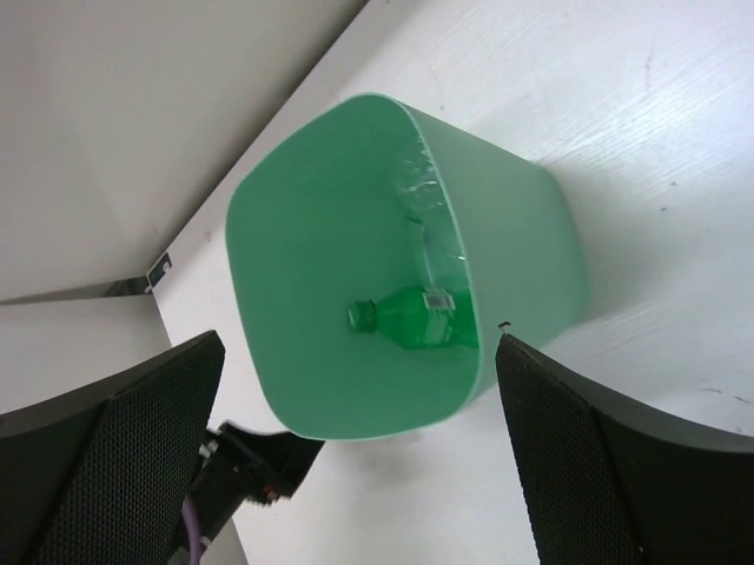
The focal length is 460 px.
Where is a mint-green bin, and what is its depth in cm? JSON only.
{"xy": [318, 234], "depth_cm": 41.8}
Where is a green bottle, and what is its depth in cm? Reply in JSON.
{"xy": [420, 318], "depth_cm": 46.6}
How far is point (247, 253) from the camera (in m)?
0.38
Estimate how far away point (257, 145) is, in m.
0.73
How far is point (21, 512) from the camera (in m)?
0.07
